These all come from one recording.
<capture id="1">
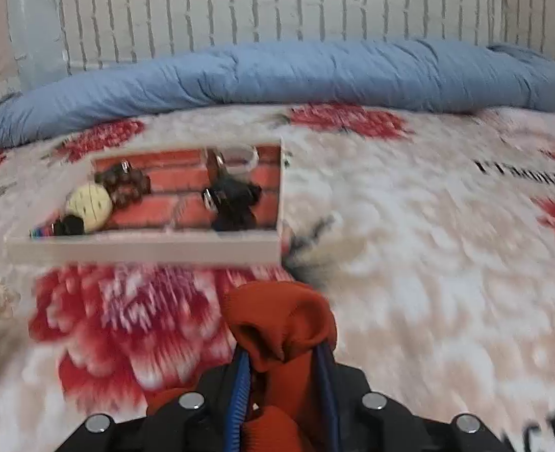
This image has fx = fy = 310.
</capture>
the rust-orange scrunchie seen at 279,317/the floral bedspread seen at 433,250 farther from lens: The floral bedspread.
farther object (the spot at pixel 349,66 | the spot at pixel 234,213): The spot at pixel 349,66.
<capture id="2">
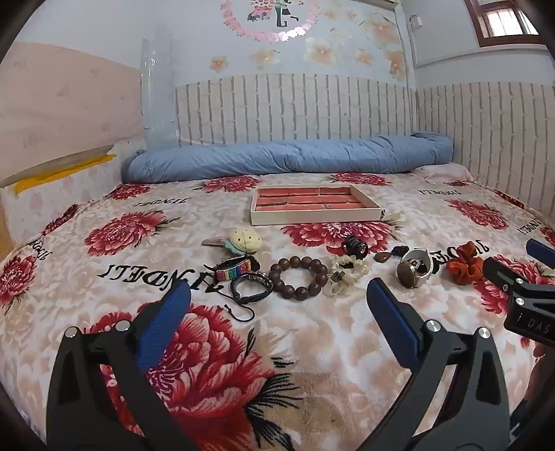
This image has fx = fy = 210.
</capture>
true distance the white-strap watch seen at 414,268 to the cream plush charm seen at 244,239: 29.1 centimeters.
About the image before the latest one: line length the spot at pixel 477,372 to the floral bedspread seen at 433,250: 13.3 centimeters.
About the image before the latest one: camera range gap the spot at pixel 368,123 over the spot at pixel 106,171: 14.7 centimeters.
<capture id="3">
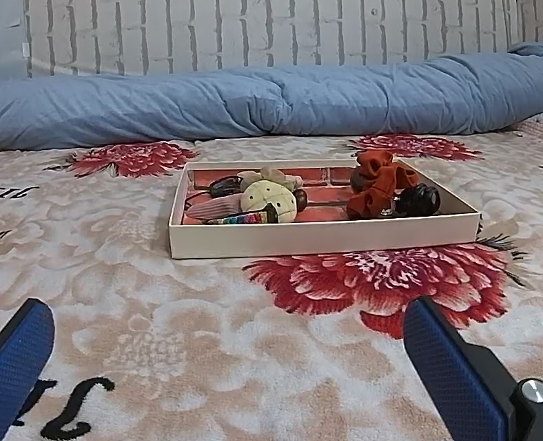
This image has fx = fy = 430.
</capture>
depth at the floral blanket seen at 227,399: 23.6 centimeters.
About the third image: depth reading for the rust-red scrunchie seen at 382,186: 46.2 centimeters.
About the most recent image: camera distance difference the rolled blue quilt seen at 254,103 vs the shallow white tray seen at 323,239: 52.0 centimeters.
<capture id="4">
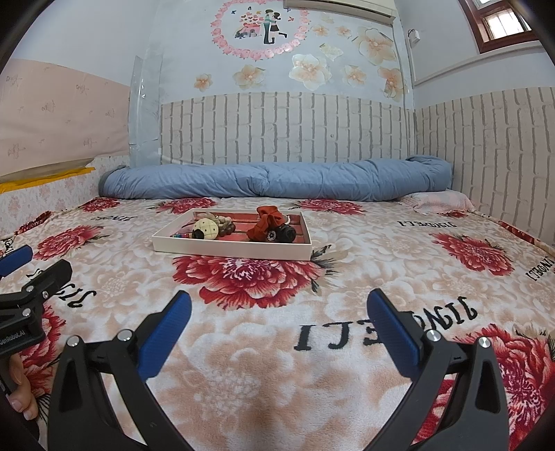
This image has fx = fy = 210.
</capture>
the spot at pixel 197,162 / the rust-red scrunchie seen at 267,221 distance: 111.1 centimeters.
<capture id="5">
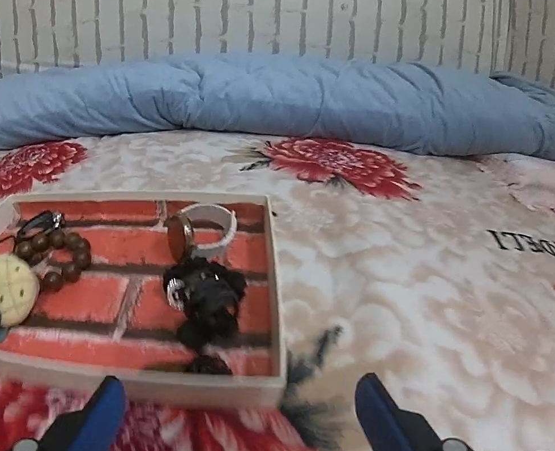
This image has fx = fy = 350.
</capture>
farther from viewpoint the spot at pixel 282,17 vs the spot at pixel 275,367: The spot at pixel 282,17.
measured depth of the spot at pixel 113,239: 34.0 centimeters.
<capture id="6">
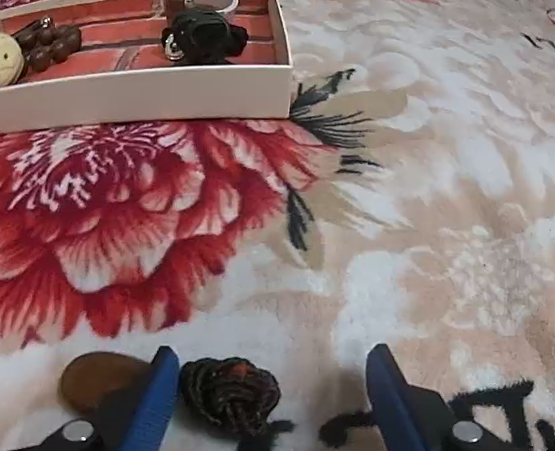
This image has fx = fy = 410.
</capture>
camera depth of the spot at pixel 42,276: 14.9 centimeters.
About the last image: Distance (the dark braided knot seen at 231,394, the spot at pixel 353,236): 9.1 centimeters.
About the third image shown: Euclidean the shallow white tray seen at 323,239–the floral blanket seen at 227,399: 21.1 centimeters.
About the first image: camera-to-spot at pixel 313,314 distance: 11.1 centimeters.
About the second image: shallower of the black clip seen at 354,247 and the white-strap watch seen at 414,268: The white-strap watch.
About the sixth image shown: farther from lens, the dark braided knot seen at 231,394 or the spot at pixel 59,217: The spot at pixel 59,217.
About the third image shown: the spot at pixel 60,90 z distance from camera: 90.8 centimeters.
